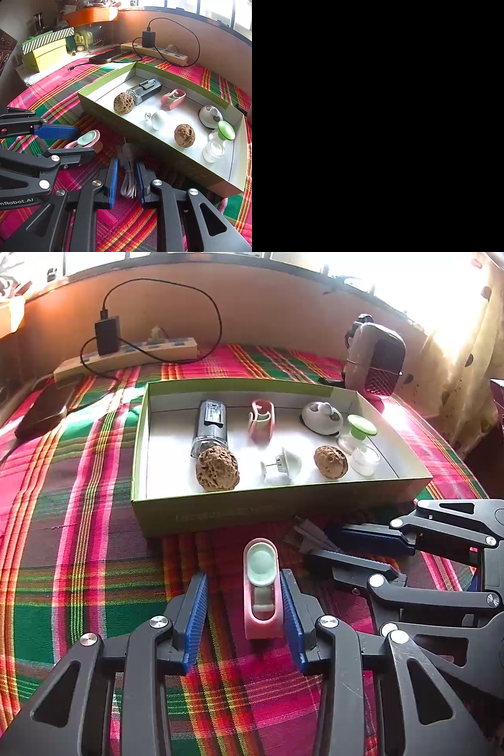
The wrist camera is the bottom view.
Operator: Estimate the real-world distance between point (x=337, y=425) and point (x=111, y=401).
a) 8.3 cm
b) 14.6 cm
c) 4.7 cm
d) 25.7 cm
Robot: d) 25.7 cm
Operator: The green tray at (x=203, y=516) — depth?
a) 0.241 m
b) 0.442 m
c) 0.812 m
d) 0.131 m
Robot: d) 0.131 m
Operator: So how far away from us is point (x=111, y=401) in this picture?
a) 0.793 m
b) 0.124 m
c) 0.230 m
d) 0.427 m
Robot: c) 0.230 m
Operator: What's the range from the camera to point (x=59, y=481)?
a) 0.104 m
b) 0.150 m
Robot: b) 0.150 m
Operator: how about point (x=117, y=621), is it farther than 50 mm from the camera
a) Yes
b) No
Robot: a) Yes
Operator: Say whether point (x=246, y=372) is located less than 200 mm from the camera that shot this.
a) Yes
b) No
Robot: b) No
